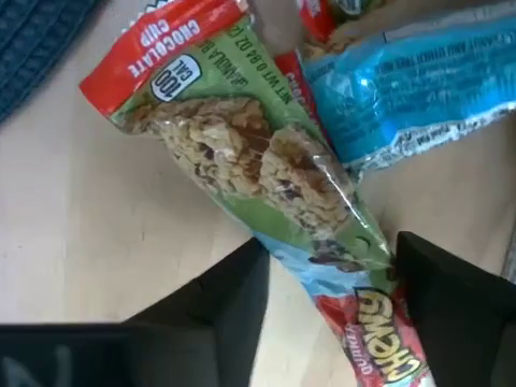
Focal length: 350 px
what correction lines the end effector up with the red-and-green chocolate chip bar at <256, 151>? horizontal and vertical It needs 2 cm to the left and 4 cm up.
